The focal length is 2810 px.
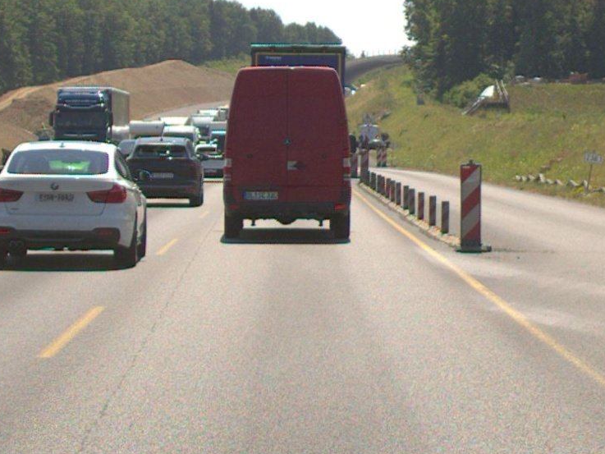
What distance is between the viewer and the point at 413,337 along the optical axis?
70.5 feet

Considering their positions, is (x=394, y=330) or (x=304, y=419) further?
(x=394, y=330)

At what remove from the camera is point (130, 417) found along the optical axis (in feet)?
50.4

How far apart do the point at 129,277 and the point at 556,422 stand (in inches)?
607

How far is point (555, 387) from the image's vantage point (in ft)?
57.7

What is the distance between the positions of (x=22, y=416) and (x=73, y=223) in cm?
1663

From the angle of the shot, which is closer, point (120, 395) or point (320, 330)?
point (120, 395)

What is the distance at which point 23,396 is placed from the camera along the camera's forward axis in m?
16.5

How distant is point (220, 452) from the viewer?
13709 millimetres

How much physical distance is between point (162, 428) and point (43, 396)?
1.69 meters

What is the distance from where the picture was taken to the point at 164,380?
17.9 metres

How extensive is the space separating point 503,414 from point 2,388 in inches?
128

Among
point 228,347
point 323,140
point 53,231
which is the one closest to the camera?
point 228,347

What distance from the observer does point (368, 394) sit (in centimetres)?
1685

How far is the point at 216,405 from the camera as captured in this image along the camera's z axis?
636 inches

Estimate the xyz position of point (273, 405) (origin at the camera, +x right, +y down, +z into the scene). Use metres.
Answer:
(-0.16, 1.02, 16.18)

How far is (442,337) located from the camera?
866 inches

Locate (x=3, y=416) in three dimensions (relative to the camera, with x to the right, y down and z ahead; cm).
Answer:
(-164, 104, 1549)

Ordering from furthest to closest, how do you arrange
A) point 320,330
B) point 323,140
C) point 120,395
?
point 323,140 > point 320,330 > point 120,395

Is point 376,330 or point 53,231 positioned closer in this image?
point 376,330

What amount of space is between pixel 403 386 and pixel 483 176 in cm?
2130

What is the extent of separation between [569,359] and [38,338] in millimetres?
4053

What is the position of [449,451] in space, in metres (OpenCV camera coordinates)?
(0.73, 1.11, 14.00)
